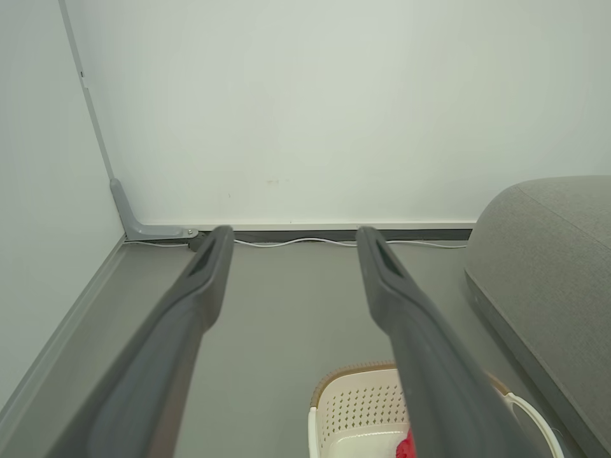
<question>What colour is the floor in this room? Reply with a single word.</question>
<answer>Grey</answer>
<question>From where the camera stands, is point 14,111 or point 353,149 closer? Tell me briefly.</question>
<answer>Point 14,111 is nearer.</answer>
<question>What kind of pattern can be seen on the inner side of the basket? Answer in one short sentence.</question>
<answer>It has rows of small holes.</answer>
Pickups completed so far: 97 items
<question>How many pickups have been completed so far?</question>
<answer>97 items</answer>
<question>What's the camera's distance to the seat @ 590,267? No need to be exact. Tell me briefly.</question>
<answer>Roughly 448 millimeters.</answer>
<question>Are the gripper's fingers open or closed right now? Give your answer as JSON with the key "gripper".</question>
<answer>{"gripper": "open"}</answer>
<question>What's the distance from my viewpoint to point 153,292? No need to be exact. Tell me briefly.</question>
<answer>Depth: 757 millimeters.</answer>
